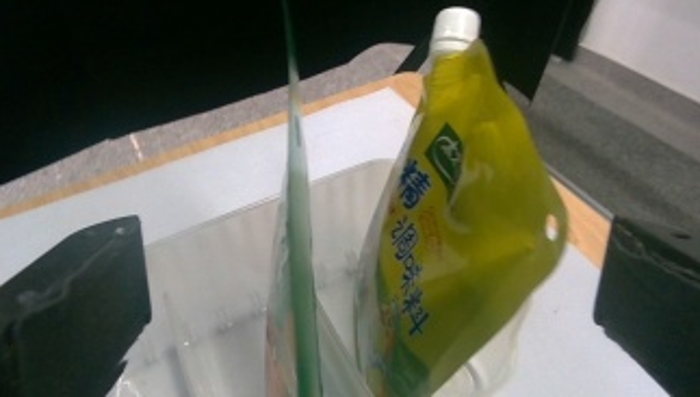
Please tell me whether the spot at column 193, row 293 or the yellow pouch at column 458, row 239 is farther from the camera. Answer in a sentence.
That would be the spot at column 193, row 293.
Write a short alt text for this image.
A robot gripper's view of packages standing upright in a clear plastic bin on a white table.
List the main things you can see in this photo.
A yellow-green pouch with a white cap, a thin green-edged package, a clear plastic bin, a white tabletop and two black gripper fingers.
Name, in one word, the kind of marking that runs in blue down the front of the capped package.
Writing
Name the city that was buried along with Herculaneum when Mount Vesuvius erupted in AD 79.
Pompeii
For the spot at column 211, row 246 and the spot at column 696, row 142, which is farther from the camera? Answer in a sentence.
The spot at column 696, row 142, it's more distant.
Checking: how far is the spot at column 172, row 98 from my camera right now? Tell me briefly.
Close to 1254 mm.
